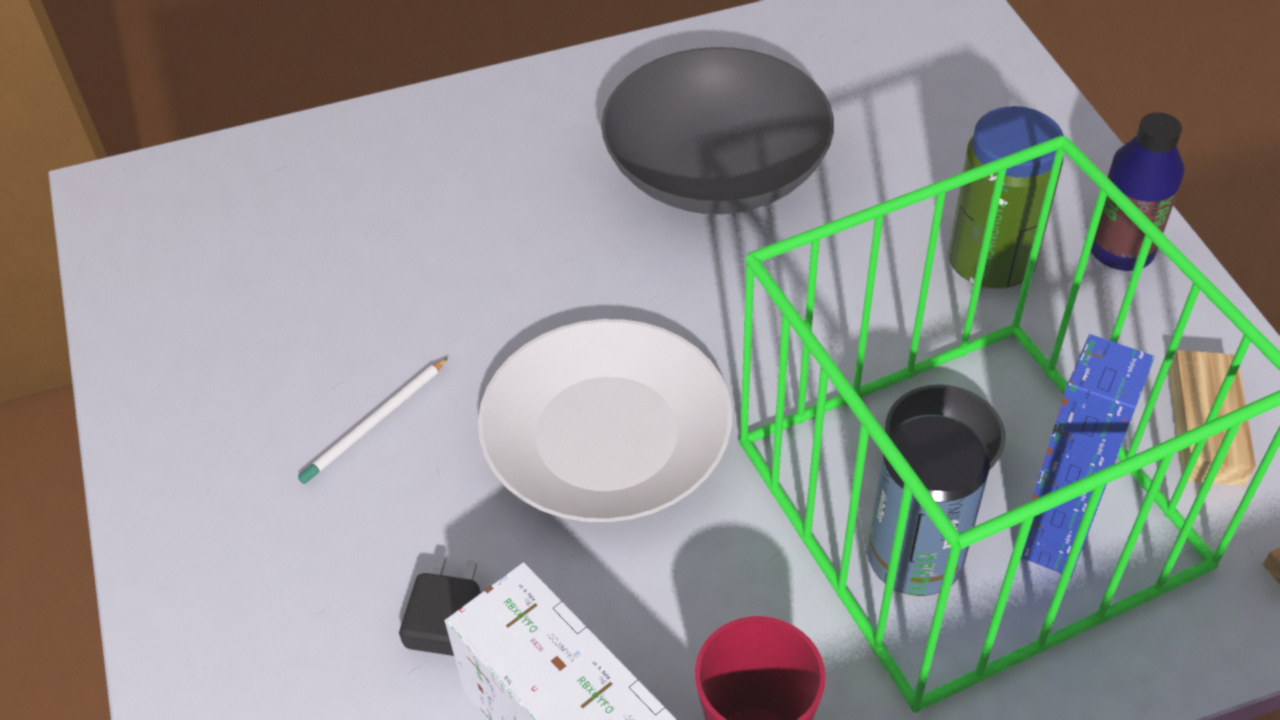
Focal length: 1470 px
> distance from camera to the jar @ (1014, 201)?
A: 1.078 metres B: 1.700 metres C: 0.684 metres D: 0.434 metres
A
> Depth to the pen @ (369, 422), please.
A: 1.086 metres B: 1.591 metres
A
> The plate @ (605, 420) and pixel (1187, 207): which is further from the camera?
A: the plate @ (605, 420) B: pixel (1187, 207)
B
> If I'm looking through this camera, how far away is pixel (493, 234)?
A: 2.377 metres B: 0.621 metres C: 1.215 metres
C
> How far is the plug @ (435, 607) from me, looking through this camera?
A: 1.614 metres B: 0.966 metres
B
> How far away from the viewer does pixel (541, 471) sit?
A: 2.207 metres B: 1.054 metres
B
